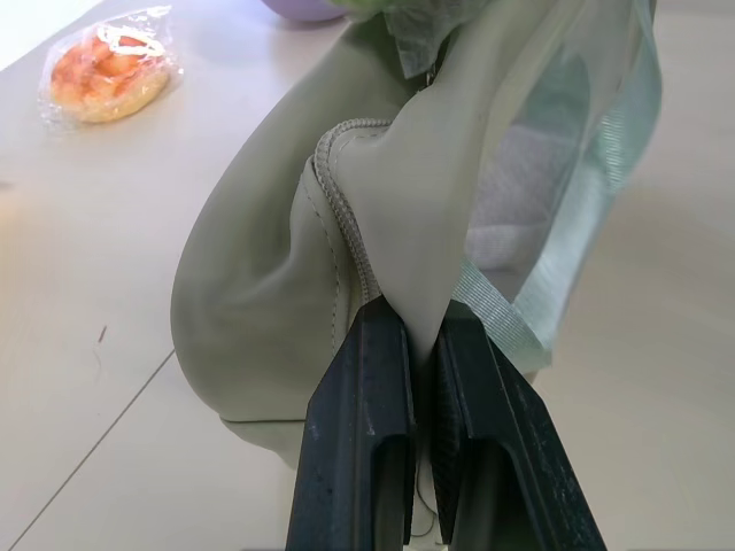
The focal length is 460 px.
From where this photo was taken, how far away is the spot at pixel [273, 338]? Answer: roughly 10.7 centimeters
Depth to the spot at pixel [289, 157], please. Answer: roughly 10.6 centimeters
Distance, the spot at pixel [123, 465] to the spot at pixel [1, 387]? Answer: roughly 10.1 centimeters
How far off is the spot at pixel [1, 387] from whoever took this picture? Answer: roughly 25.5 centimeters
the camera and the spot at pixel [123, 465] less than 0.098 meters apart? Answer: no
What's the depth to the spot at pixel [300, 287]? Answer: roughly 10.0 centimeters
